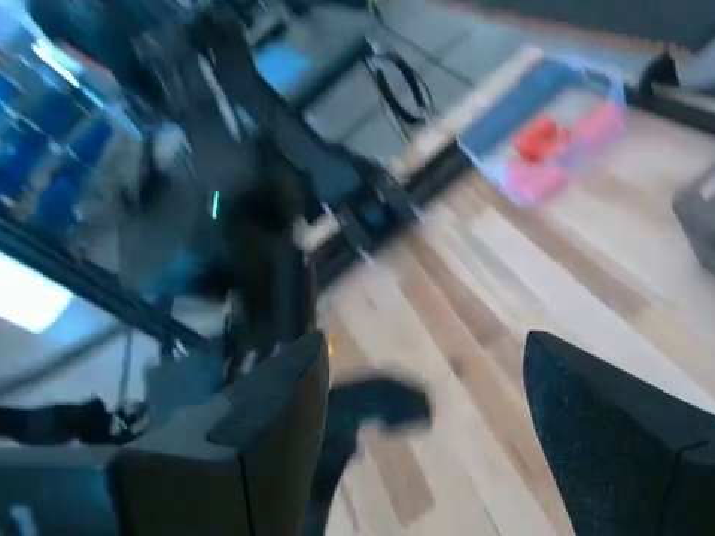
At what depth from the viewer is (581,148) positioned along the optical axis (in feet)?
2.016

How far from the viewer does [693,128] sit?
1.811ft

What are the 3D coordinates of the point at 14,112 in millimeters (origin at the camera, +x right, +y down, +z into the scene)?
(-3093, -1403, 4502)

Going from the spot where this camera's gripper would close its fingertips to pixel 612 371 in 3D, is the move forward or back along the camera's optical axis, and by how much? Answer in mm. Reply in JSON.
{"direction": "back", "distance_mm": 29}

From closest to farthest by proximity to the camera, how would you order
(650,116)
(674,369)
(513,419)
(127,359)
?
(674,369)
(513,419)
(650,116)
(127,359)

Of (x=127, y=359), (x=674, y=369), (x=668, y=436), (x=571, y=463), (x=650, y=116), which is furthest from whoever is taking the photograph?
(x=127, y=359)

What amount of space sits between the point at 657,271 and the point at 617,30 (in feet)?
7.187

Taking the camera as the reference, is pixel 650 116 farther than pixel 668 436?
Yes

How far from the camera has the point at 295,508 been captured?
8.2cm

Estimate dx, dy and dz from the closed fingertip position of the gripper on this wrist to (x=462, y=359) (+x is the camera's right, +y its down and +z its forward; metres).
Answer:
(0.108, 0.089, 0.456)

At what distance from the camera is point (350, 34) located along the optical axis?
1.038m

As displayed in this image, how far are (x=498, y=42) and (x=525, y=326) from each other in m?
2.605

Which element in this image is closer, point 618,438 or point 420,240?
point 618,438

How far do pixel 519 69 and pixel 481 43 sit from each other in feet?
7.335

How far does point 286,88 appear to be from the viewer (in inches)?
42.04

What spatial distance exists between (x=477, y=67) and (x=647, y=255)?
245.4cm

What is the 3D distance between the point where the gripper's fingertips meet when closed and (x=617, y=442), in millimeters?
46

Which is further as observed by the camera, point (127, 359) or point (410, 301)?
point (127, 359)

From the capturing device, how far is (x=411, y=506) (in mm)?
497

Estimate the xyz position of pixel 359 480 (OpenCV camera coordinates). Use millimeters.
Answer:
(3, 246, 555)

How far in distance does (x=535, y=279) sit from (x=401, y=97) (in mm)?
1207

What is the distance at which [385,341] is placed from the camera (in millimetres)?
660

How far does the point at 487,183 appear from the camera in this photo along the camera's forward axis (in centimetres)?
72.3

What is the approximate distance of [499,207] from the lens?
26.66 inches

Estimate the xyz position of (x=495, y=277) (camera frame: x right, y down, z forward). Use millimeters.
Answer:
(176, 13, 607)

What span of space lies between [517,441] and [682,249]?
0.858 ft

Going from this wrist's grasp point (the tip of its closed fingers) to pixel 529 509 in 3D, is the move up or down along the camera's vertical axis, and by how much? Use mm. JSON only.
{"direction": "down", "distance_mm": 201}
